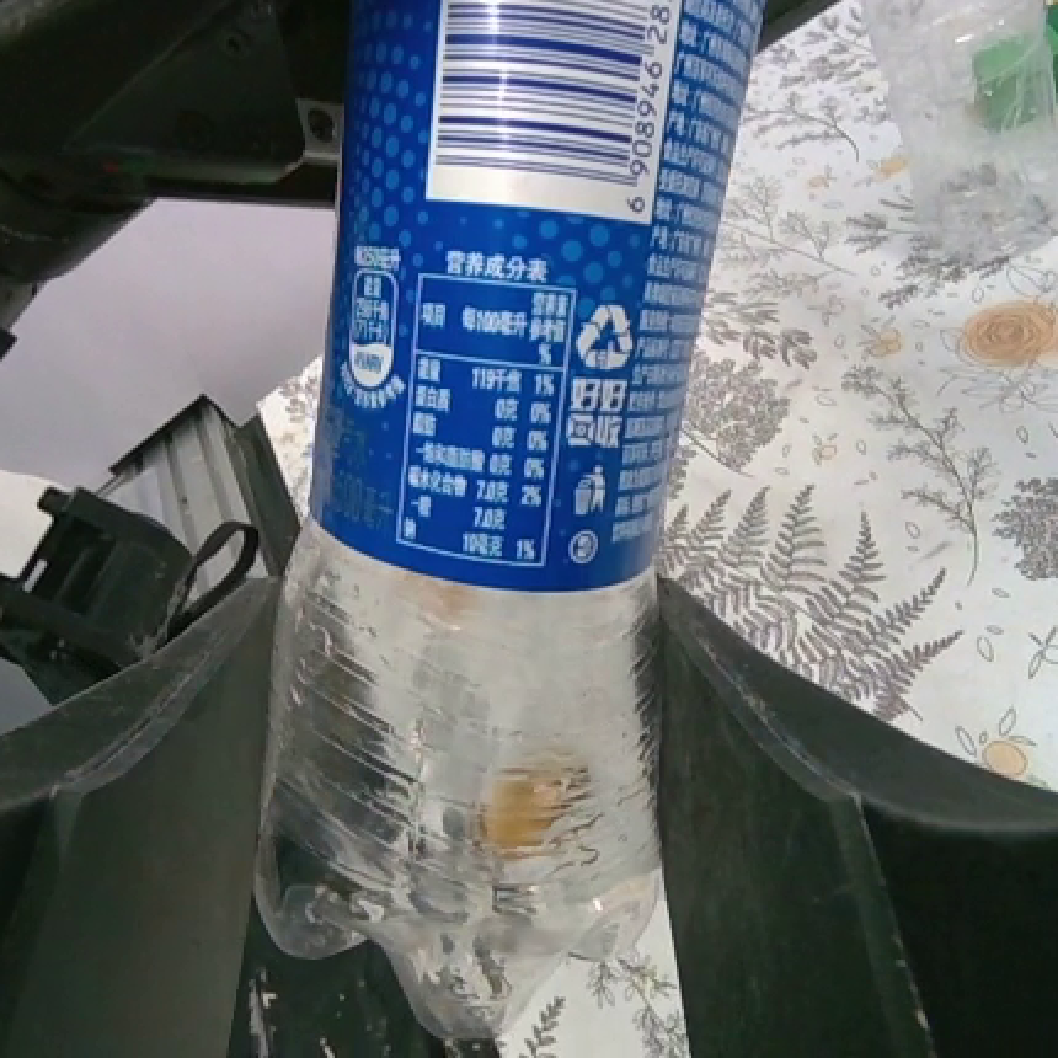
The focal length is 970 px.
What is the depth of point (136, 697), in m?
0.10
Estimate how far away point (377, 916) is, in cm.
12.3
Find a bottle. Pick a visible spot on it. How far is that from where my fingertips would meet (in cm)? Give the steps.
Where the fingertips would meet: at (464, 603), depth ≈ 14.9 cm
Bottle: at (557, 30), depth ≈ 9.6 cm
Forward = object depth − fingertip depth = 9.6 − 14.9 = -5.3 cm
Right of the fingertips ≈ 1.0 cm
Down from the fingertips ≈ -6.4 cm
Straight-line distance = √(forward² + right² + down²) = √((-5.3)² + 1.0² + (-6.4)²) = 8.4 cm
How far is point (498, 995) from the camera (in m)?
0.12
